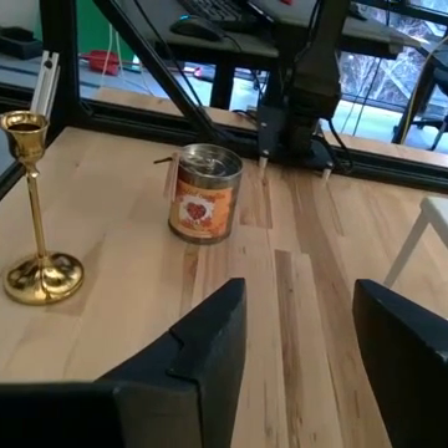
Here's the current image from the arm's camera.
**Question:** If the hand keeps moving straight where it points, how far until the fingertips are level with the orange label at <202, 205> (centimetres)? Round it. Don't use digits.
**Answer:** thirty-two centimetres

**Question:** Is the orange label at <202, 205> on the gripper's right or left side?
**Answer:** left

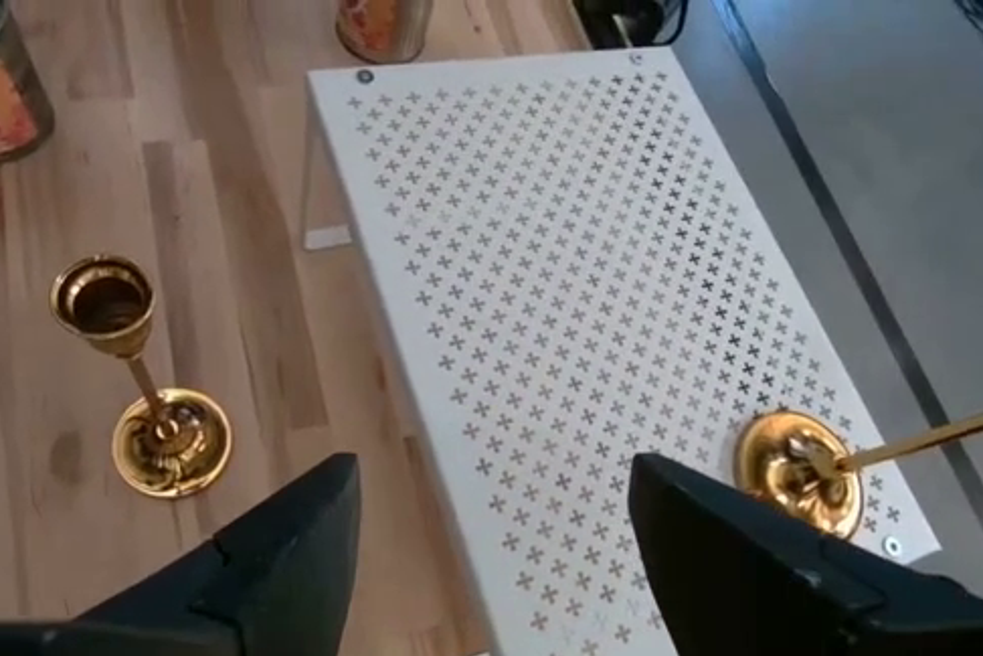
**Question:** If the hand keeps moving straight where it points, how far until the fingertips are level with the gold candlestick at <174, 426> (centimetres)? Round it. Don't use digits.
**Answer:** twenty-five centimetres

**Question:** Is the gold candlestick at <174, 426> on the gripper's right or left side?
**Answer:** left

